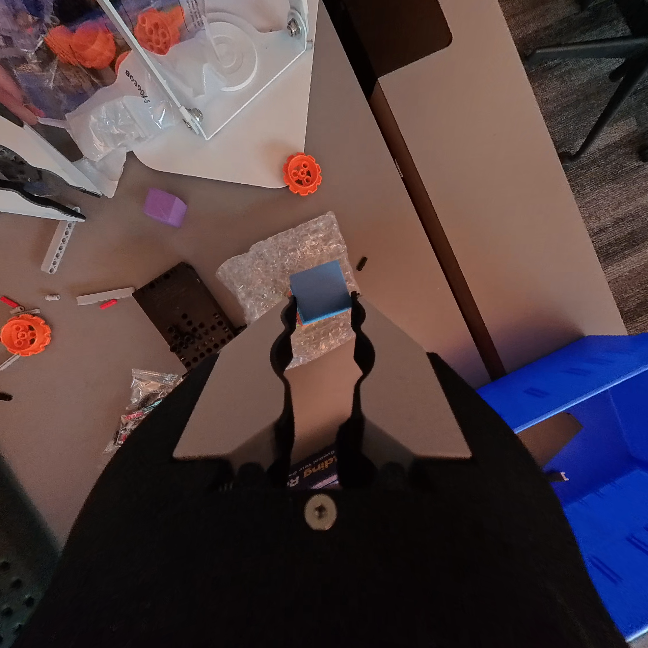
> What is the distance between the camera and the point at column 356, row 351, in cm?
11.2
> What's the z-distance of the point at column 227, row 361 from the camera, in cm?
8.9
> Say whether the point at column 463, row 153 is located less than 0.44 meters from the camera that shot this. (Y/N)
Y
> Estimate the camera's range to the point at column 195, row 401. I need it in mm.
75
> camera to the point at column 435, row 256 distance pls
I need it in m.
0.306
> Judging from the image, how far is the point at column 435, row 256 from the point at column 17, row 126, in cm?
36.6
